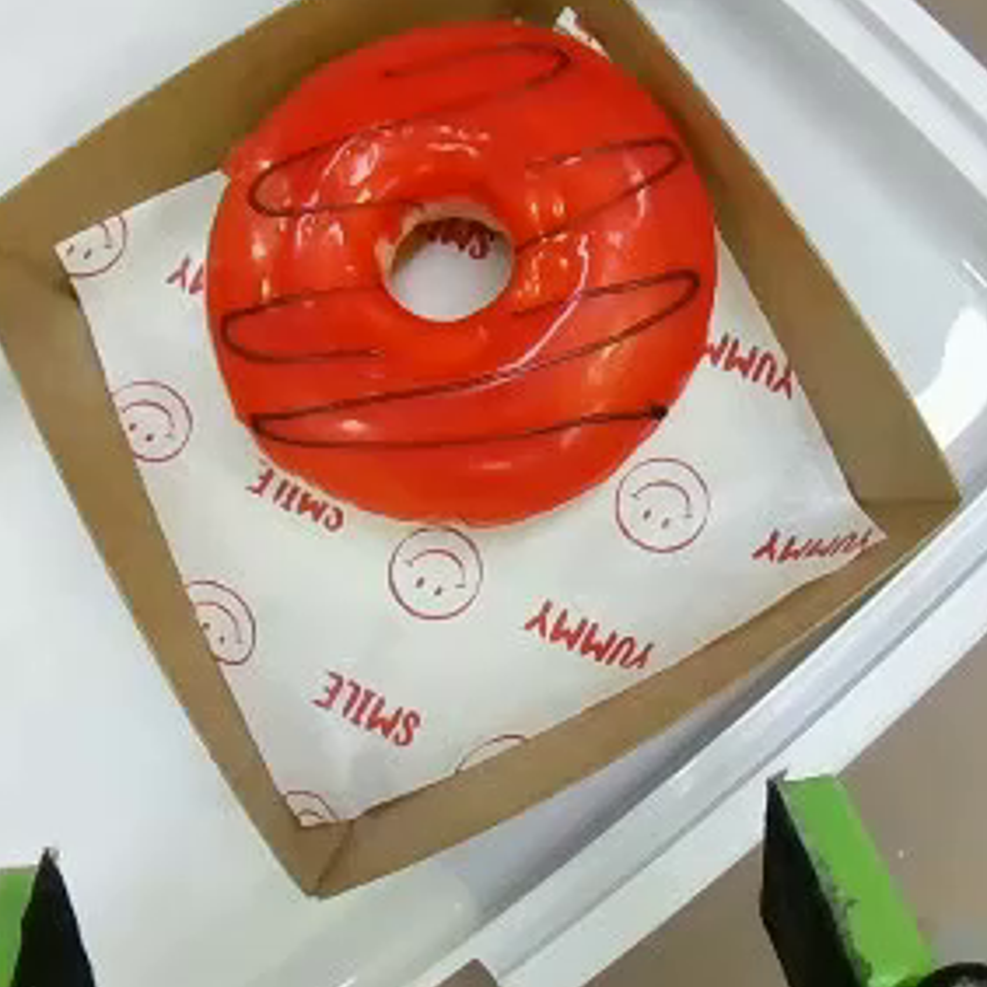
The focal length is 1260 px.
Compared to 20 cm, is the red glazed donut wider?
nope
